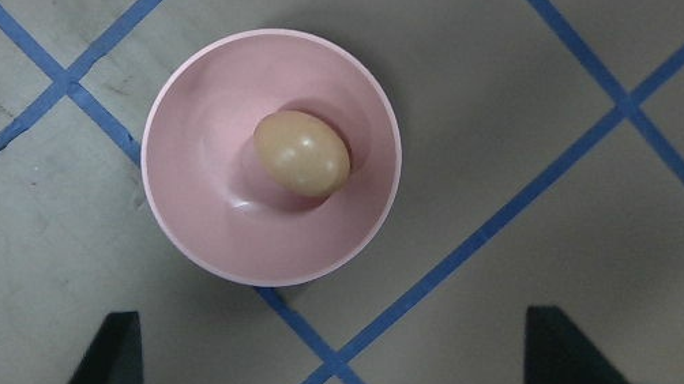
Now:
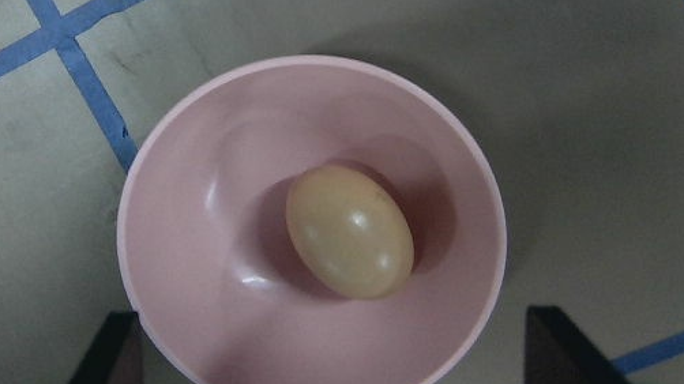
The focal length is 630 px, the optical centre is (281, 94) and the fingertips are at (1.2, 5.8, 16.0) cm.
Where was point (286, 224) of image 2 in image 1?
[260, 163]
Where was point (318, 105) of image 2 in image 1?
[256, 75]
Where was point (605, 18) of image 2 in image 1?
out of view
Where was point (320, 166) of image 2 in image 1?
[271, 115]
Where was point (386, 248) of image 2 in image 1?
[329, 155]
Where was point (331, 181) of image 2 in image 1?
[281, 121]
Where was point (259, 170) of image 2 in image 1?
[231, 135]
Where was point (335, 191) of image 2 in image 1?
[286, 126]
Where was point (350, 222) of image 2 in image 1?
[302, 145]
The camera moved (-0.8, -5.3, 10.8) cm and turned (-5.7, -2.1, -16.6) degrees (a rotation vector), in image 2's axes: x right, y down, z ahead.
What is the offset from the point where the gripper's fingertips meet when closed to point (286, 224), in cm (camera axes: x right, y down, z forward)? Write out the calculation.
In image 1: (260, 163)
Lens distortion: small
Without the rotation = (260, 163) rotated by (5.7, 2.1, 16.6) degrees = (273, 95)
Shift in y = 95 - 224 = -129 px
Pixels from centre = 95 - 94 = 1 px
Depth = (focal length × move down - pixels from centre × move ahead) / shift = (630 × (-5.3) - 1 × 10.8) / (-129) = (-3339 - 10.8) / (-129) = -3349.8 / (-129) = 26.0 cm
Right of the camera = (x - centre x) × depth / focal length = (286 - 281) × 26.0 / 630 = 0.2 cm
Down from the camera = (y - centre y) × depth / focal length = (224 - 94) × 26.0 / 630 = 5.4 cm
From the fingertips = (right, down, depth) - fingertips = (0.2, 5.4, 26.0) - (1.2, 5.8, 16.0) = (-1.0, -0.4, 10.0) cm
Between the fingers? no
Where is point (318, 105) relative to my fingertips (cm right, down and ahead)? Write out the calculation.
In image 1: (256, 75)
Lens distortion: small
Without the rotation = (256, 75) rotated by (5.7, 2.1, 16.6) degrees = (294, 10)
Shift in y = 10 - 105 = -95 px
Pixels from centre = 10 - 94 = -84 px
Depth = (focal length × move down - pixels from centre × move ahead) / shift = (630 × (-5.3) - (-84) × 10.8) / (-95) = (-3339 - (-907.2)) / (-95) = -2431.8 / (-95) = 25.6 cm
Right of the camera = (x - centre x) × depth / focal length = (318 - 281) × 25.6 / 630 = 1.5 cm
Down from the camera = (y - centre y) × depth / focal length = (105 - 94) × 25.6 / 630 = 0.4 cm
From the fingertips = (right, down, depth) - fingertips = (1.5, 0.4, 25.6) - (1.2, 5.8, 16.0) = (0.3, -5.4, 9.6) cm
Between the fingers? no
